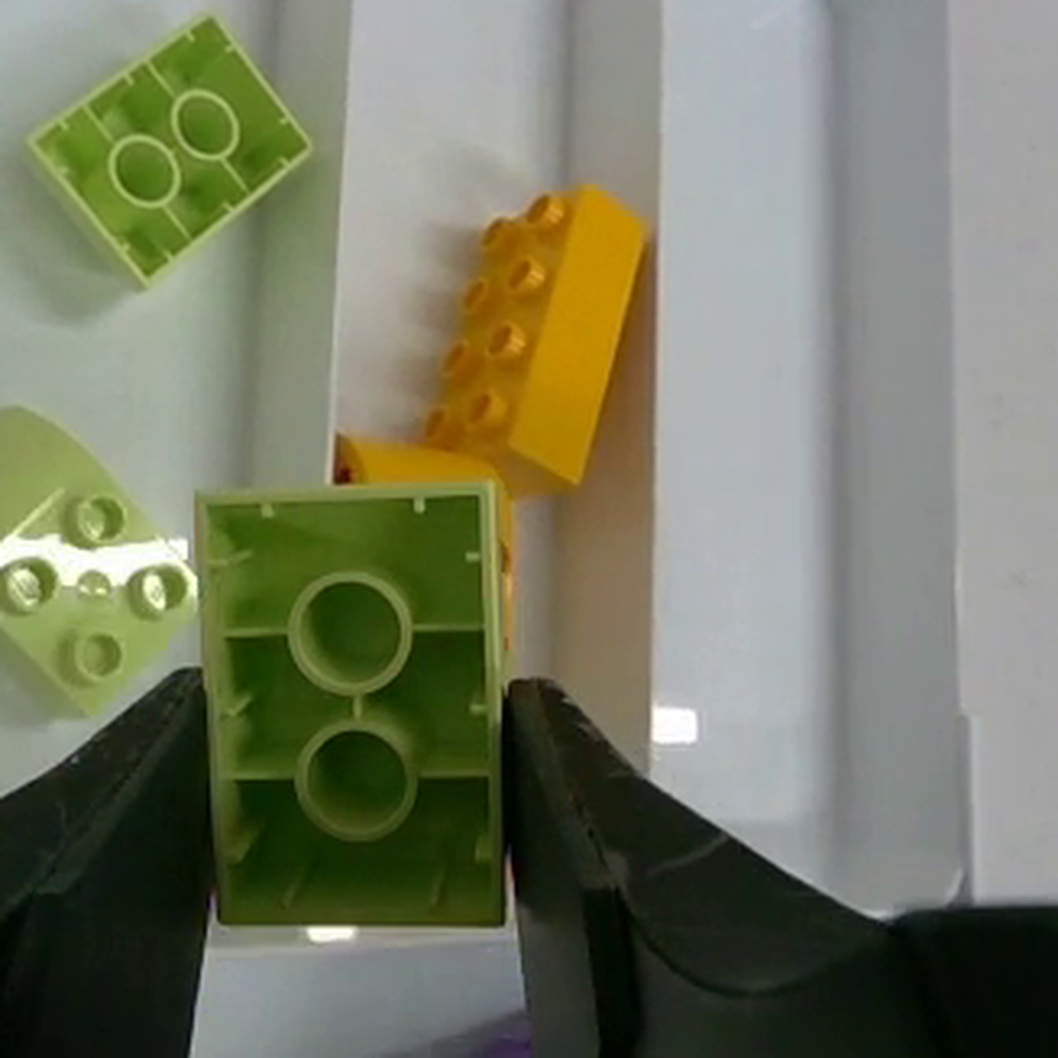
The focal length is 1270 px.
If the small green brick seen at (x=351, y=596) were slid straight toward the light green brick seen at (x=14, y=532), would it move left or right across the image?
Left
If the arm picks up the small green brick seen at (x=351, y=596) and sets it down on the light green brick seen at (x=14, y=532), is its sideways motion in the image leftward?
Yes
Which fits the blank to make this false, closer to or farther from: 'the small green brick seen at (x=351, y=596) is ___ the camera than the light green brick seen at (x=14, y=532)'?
Farther from
